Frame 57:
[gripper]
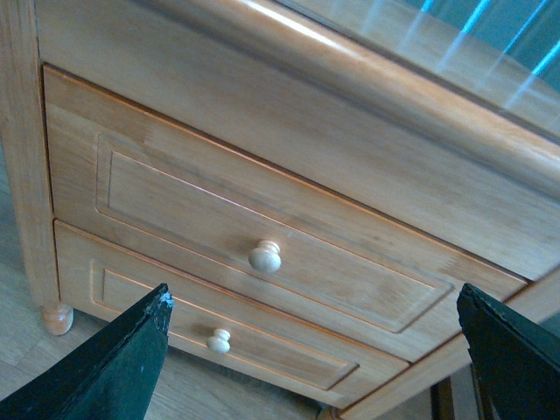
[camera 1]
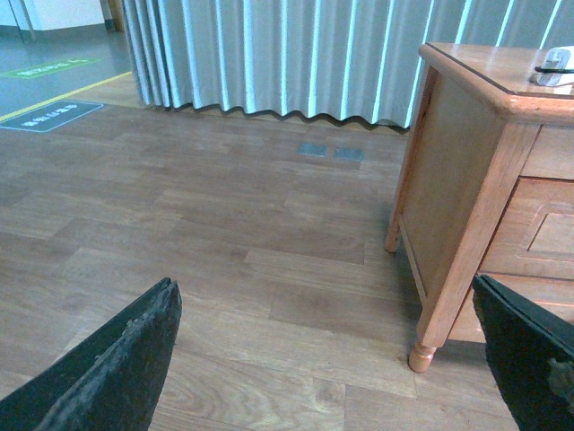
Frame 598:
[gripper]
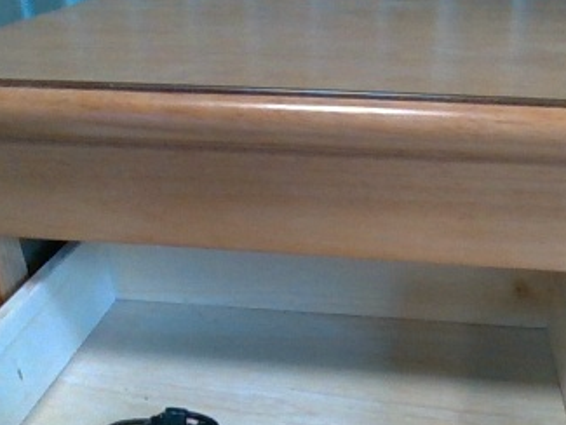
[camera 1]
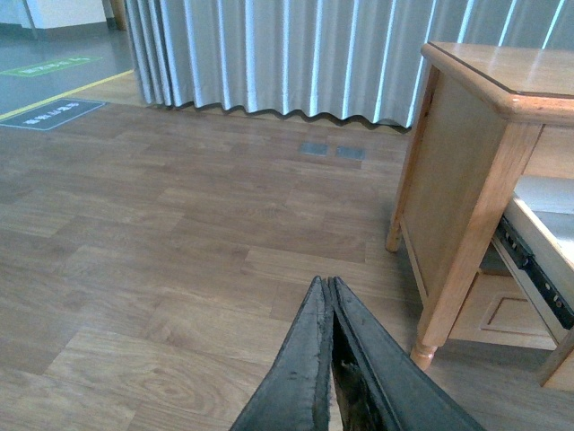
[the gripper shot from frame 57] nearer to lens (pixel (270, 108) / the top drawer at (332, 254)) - pixel (270, 108)
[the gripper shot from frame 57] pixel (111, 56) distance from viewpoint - 20 cm
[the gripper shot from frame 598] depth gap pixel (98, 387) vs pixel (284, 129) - 11 cm
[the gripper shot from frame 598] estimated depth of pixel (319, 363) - 46 cm
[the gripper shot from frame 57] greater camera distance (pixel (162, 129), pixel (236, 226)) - pixel (236, 226)
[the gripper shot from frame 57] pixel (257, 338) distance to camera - 37 cm
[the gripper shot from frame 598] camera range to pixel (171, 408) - 40 cm
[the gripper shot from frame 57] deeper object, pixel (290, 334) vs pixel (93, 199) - pixel (290, 334)
